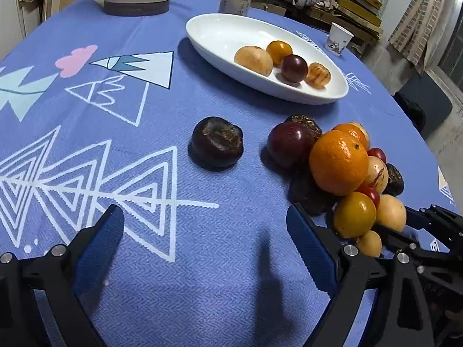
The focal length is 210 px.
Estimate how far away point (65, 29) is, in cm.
27.6
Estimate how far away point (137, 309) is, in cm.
8.7
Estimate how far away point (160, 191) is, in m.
0.138
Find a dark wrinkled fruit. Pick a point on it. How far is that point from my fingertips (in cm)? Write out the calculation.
Where the fingertips would meet: at (205, 202), depth ≈ 13.1 cm
Dark wrinkled fruit: at (217, 141), depth ≈ 14.9 cm
Ahead = object depth - fingertip depth = 14.9 - 13.1 = 1.8 cm
Right of the fingertips ≈ 0.9 cm
Down from the fingertips ≈ -3.9 cm
Straight-line distance = √(ahead² + right² + down²) = √(1.8² + 0.9² + (-3.9)²) = 4.4 cm
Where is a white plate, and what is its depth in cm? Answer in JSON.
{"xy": [217, 35], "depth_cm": 31.4}
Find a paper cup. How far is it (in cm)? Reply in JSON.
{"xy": [340, 37], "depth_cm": 44.0}
